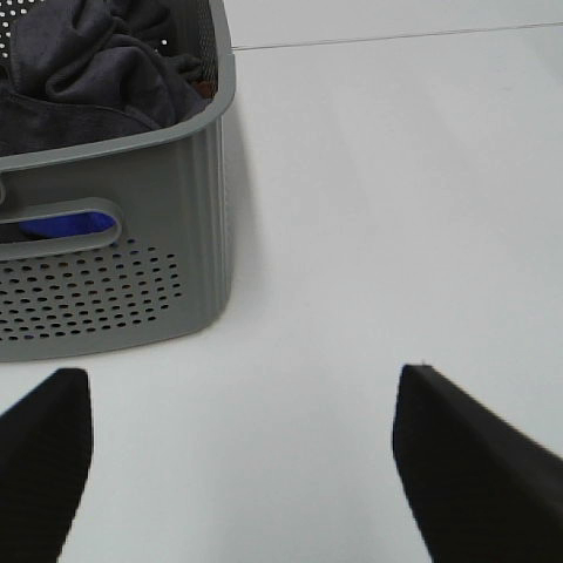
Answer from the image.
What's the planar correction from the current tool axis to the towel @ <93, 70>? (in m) Shift it 0.116 metres to the left and 0.045 metres up.
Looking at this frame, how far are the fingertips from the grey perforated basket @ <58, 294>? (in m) I estimate 0.264 metres.
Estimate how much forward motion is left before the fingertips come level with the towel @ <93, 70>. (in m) 0.402 metres more.
